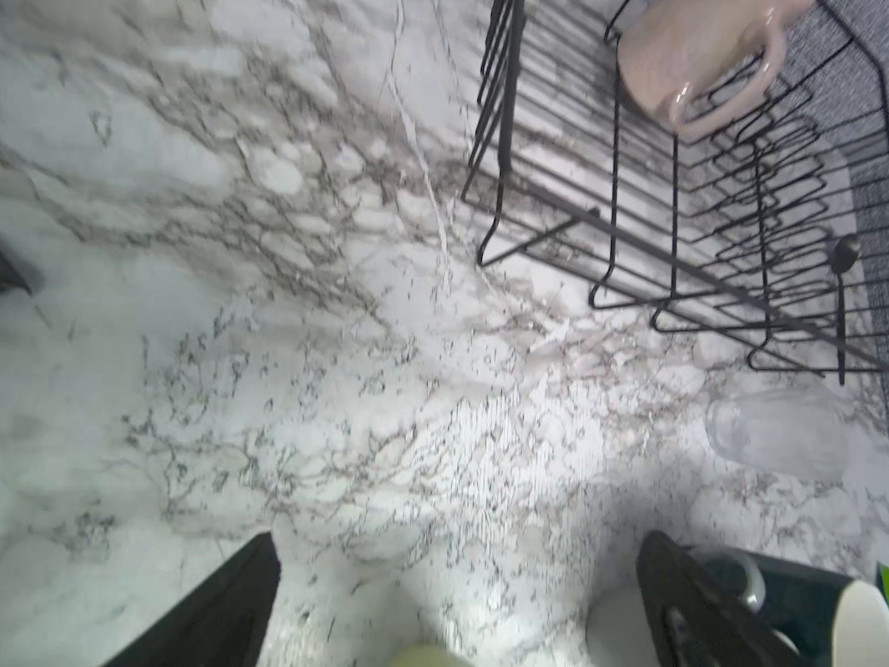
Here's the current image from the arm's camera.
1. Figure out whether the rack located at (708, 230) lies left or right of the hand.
Right.
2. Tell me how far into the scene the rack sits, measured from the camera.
39.8 centimetres.
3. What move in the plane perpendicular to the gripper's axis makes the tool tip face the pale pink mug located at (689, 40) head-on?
18.6 centimetres to the right, 15.3 centimetres up.
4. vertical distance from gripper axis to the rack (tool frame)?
0.7 centimetres up.
